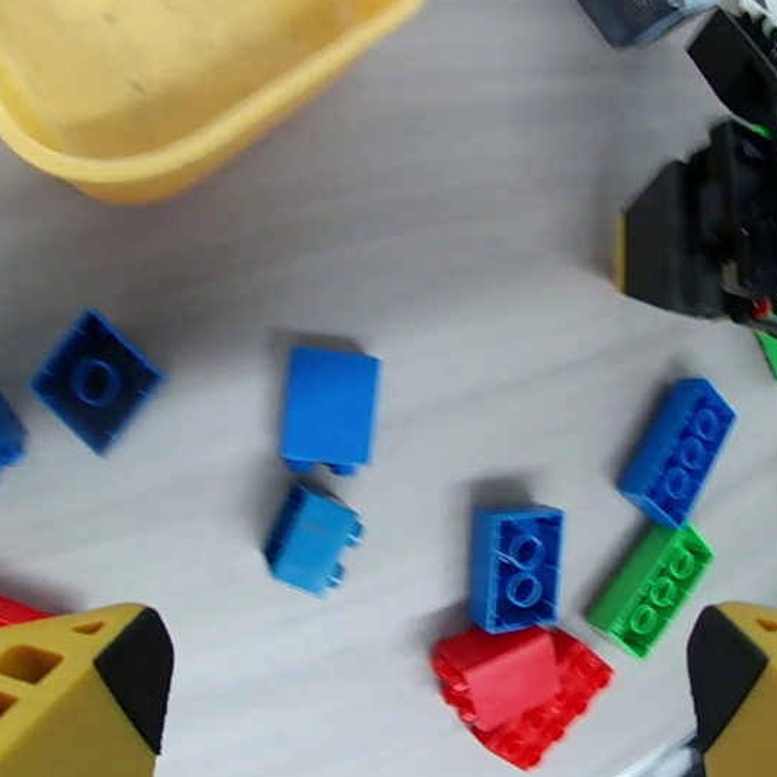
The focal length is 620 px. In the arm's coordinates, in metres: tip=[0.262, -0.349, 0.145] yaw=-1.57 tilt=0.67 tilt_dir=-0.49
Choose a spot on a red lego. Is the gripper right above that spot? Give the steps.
Red lego: pixel (515, 681)
Spot straight below the gripper: (300, 542)
Gap right in the image ≈ 0.083 m
Gap up in the image ≈ -0.064 m
Image right, in the arm's axes = (cos(yaw), sin(yaw)) = (cos(-1.57), sin(-1.57)) = (0.001, -1.000)
Image up, in the arm's axes = (-sin(yaw), cos(yaw)) = (1.000, 0.001)
Move = gap right × image right + gap up × image up = 0.083 × (0.001, -1.000) + (-0.064) × (1.000, 0.001) = (-0.064, -0.083) m
New position = tip + move = (0.262, -0.349) + (-0.064, -0.083) = (0.198, -0.432) m
Distance to move = √((-0.064)² + (-0.083)²) = 0.105 m
Lined up (within 0.02 m)? 0.105 ≥ 0.02, so no
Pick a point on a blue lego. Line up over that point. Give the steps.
Blue lego: pixel (517, 563)
Spot straight below the gripper: (300, 542)
Gap right in the image ≈ 0.085 m
Gap up in the image ≈ -0.016 m
Image right, in the arm's axes = (cos(yaw), sin(yaw)) = (cos(-1.57), sin(-1.57)) = (0.001, -1.000)
Image up, in the arm's axes = (-sin(yaw), cos(yaw)) = (1.000, 0.001)
Move = gap right × image right + gap up × image up = 0.085 × (0.001, -1.000) + (-0.016) × (1.000, 0.001) = (-0.016, -0.085) m
New position = tip + move = (0.262, -0.349) + (-0.016, -0.085) = (0.246, -0.434) m
Distance to move = √((-0.016)² + (-0.085)²) = 0.086 m
Lined up before the move (within 0.02 m)? 0.086 ≥ 0.02, so no
